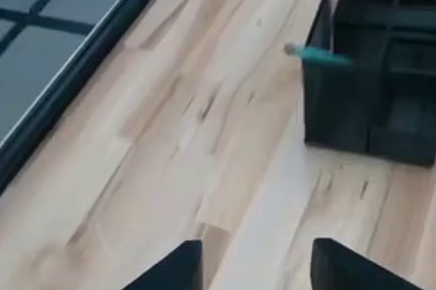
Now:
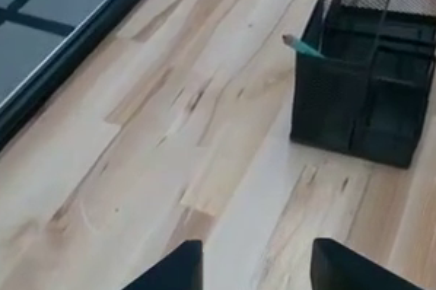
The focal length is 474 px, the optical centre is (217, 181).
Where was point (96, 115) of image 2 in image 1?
[108, 131]
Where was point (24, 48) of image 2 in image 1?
[47, 52]
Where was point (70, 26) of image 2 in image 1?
[90, 26]
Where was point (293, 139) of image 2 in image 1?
[308, 143]
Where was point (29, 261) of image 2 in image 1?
[50, 287]
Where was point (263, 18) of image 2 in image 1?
[272, 13]
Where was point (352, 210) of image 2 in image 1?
[372, 216]
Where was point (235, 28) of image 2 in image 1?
[243, 27]
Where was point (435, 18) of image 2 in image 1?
out of view
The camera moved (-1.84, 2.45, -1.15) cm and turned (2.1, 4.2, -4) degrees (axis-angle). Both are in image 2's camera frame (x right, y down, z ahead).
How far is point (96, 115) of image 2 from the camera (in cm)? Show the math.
In image 1: (108, 131)
Lens distortion: small
With the camera's turn undone = (108, 131) rotated by (-2.1, -4.2, 4) degrees = (74, 139)
Disparity in y = 139 - 115 = 24 px
Pixels from centre = 139 - 181 = -42 px
Depth = (focal length × move down - pixels from centre × move ahead) / disparity = (474 × 2.45 - (-42) × (-1.15)) / 24 = (1161.3 - 48.3) / 24 = 1113 / 24 = 46.4 cm
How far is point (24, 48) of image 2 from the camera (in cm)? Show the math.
In image 1: (47, 52)
Lens distortion: small
With the camera's turn undone = (47, 52) rotated by (-2.1, -4.2, 4) degrees = (18, 54)
Disparity in x = 18 - 24 = -6 px, too small to triangulate
Estimated depth ≈ 194.7 cm
